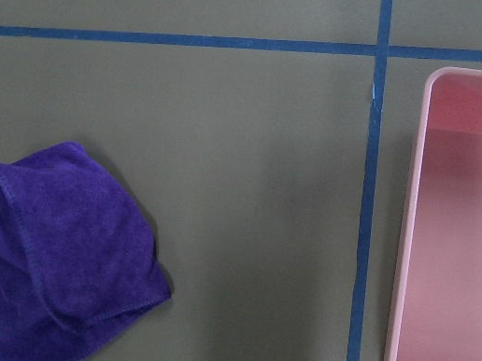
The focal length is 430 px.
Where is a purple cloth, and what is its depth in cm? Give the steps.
Pixel: (78, 273)
Opposite edges: (83, 149), (83, 358)
Span in the image = 358 - 149 = 209 px
Real span ≈ 18.0 cm
Distance from the camera = focal length × real span / span in the image = 430 × 18.0 / 209 = 37.0 cm
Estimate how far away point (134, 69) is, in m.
0.40
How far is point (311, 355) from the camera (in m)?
0.35
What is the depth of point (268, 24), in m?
0.39
